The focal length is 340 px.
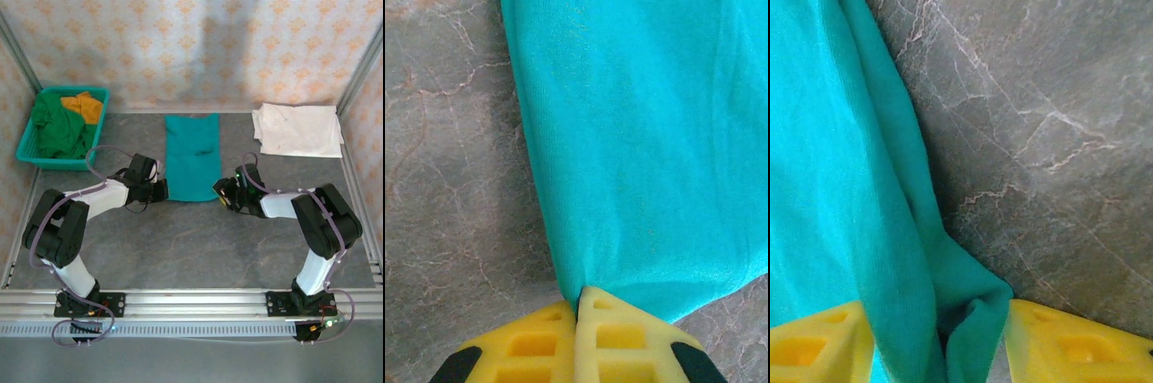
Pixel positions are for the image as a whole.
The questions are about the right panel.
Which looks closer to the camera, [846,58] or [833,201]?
[846,58]

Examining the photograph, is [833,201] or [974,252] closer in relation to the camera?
[974,252]

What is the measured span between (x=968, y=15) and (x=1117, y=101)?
0.041 m

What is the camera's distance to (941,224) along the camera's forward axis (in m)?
0.100

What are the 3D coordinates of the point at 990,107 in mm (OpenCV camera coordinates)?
(7, -21, 82)

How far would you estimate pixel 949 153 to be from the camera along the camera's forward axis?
96 millimetres

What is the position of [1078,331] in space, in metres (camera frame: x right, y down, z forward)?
(0.025, 0.030, 0.073)

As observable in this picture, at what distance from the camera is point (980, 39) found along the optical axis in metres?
0.079

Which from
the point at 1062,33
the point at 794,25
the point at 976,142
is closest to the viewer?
the point at 1062,33

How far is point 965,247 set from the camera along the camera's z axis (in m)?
0.102

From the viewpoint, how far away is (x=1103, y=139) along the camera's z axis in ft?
0.216

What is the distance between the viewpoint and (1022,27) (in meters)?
0.071

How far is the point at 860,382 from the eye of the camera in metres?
0.075

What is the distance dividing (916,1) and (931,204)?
0.057 meters

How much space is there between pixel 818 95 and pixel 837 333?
0.093 metres

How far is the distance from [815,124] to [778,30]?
4.2 cm

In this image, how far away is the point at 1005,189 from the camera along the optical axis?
86mm
